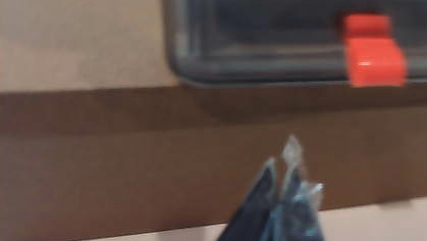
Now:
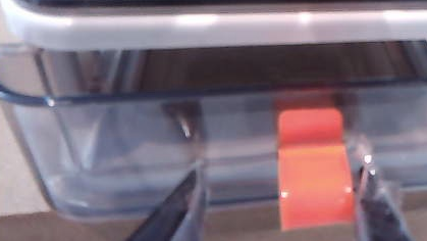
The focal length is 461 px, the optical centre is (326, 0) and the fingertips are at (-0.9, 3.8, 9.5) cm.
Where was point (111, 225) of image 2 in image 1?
[214, 99]
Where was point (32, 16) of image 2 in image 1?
out of view
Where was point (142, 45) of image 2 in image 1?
out of view
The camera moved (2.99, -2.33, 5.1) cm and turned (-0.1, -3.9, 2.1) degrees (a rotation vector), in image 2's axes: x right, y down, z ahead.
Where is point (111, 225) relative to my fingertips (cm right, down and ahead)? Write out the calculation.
In image 1: (214, 99)
Lens distortion: small
Corrected for the turn = (214, 99) rotated by (0.1, 3.9, -2.1) degrees = (250, 100)
Disparity in x = 250 - 111 = 139 px
Pixels from centre = 250 - 326 = -76 px
Depth = (focal length · move right - pixels from centre · move ahead) / disparity = (461 · 2.99 - (-76) · 5.1) / 139 = (1378.39 - (-387.6)) / 139 = 1765.99 / 139 = 12.7 cm
Right of the camera = (x - centre x) · depth / focal length = (111 - 326) · 12.7 / 461 = -5.9 cm
Down from the camera = (y - centre y) · depth / focal length = (225 - 0) · 12.7 / 461 = 6.2 cm
From the fingertips = (right, down, depth) - fingertips = (-5.9, 6.2, 12.7) - (-0.9, 3.8, 9.5) = (-5.0, 2.4, 3.2) cm
Between the fingers? no
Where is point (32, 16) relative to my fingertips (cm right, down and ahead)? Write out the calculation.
In image 1: out of view, so can't triangulate
Depth ≈ 9.4 cm
Right of the camera = (x - centre x) · depth / focal length = (32 - 326) · 9.4 / 461 = -6.0 cm
Down from the camera = (y - centre y) · depth / focal length = (16 - 0) · 9.4 / 461 = 0.3 cm
From the fingertips = (right, down, depth) - fingertips = (-6.0, 0.3, 9.4) - (-0.9, 3.8, 9.5) = (-5.1, -3.5, -0.1) cm
Between the fingers? no
